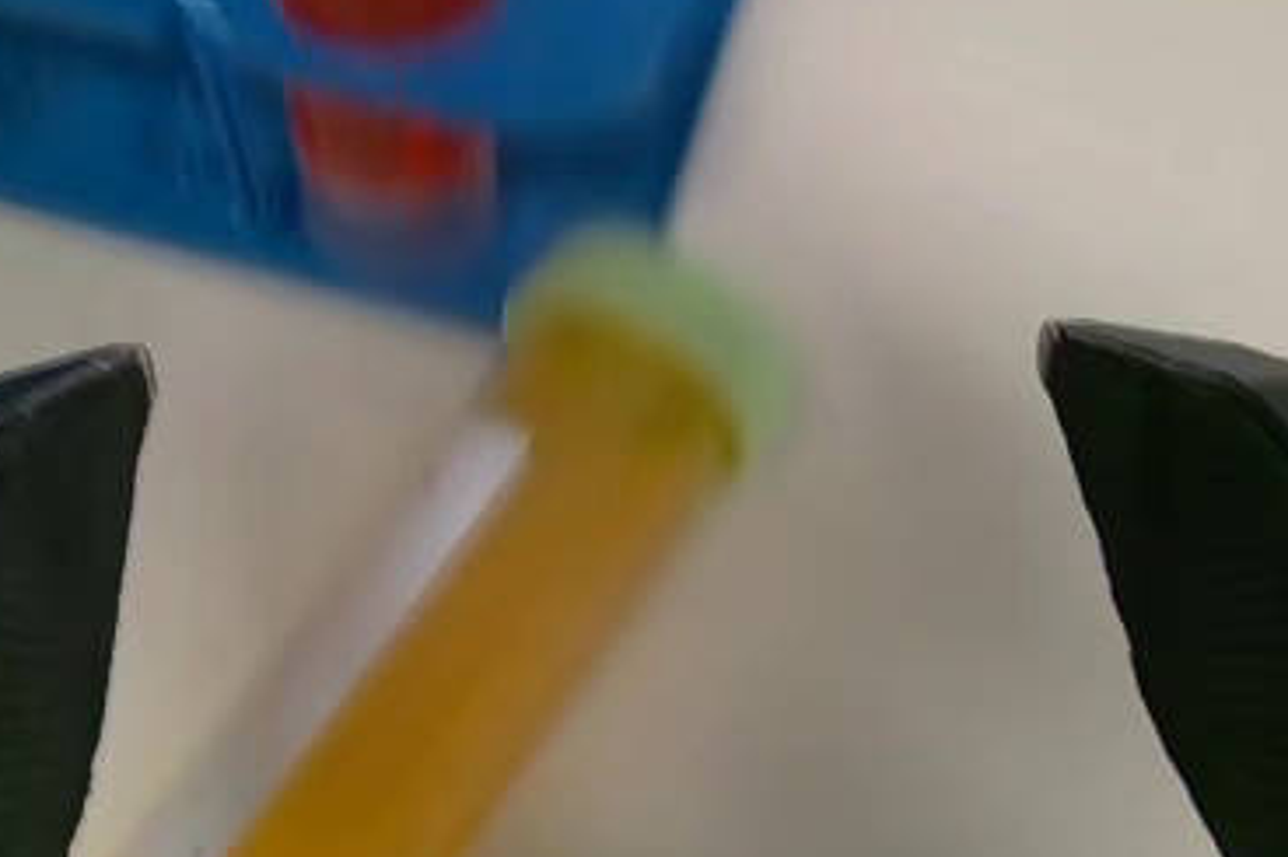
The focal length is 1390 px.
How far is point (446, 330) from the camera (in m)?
0.187
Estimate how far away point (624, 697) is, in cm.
15.4
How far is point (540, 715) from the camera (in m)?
0.138
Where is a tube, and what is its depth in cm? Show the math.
Position in the image: (456, 641)
Endpoints: (278, 663), (492, 815)
Apparent size = √((492 − 278)² + (815 − 663)²) = 262 px
Actual size ≈ 2.7 cm
Distance = focal length × actual size ÷ apparent size = 1390 × 2.7 ÷ 262 = 14.3 cm
